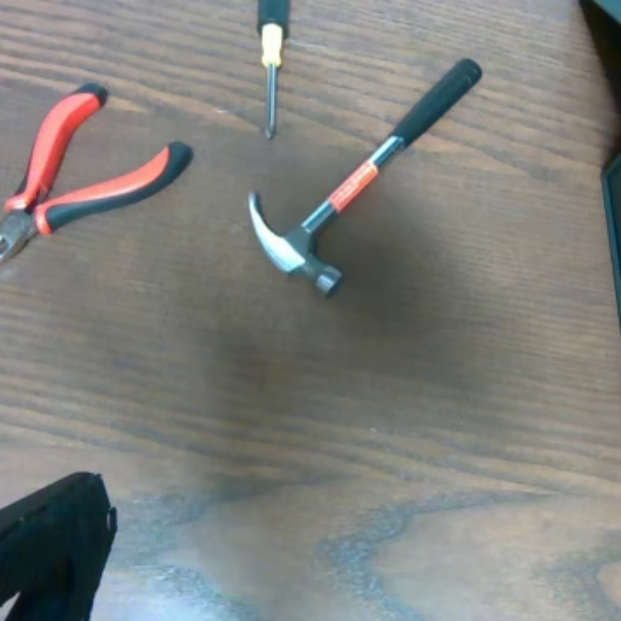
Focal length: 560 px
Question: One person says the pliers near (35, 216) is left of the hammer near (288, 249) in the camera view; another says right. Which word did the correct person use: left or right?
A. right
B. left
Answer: B.

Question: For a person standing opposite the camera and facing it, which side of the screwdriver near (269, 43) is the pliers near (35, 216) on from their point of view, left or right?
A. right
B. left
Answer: A.

